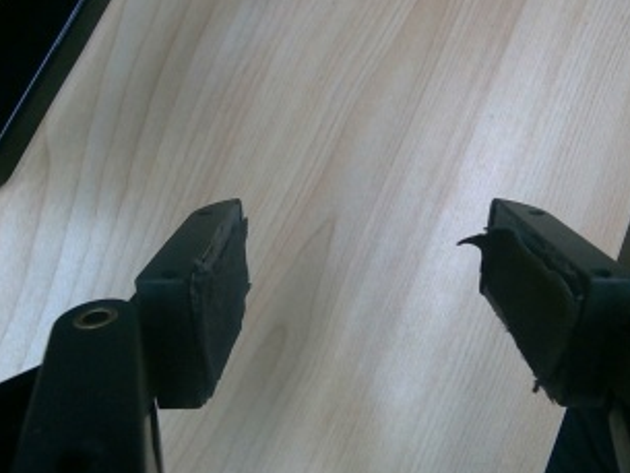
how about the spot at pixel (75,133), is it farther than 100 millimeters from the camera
Yes
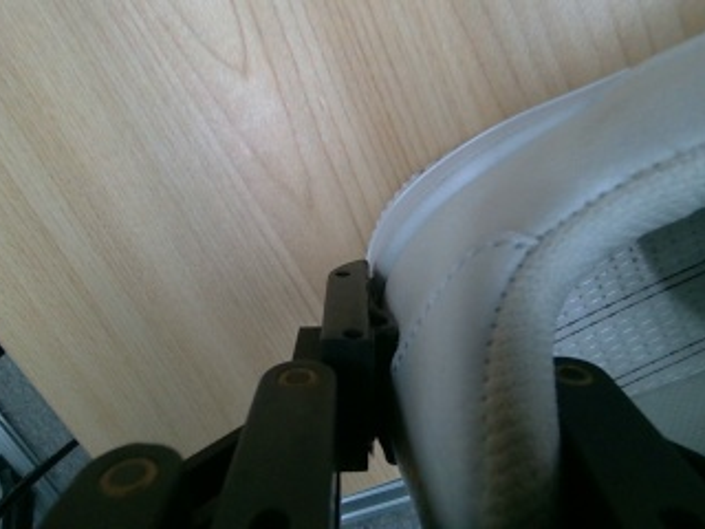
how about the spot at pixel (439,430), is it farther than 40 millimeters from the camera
Yes
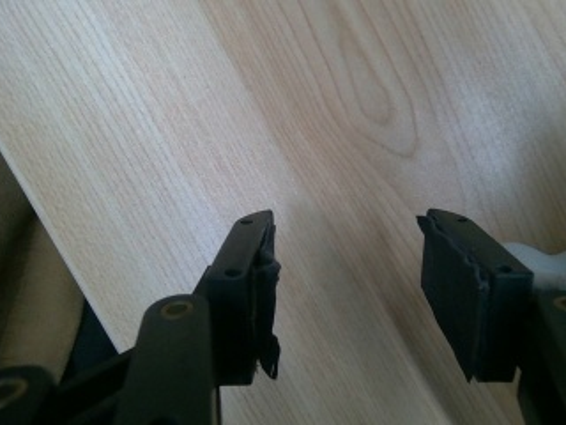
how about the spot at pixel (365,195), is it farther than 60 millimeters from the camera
Yes
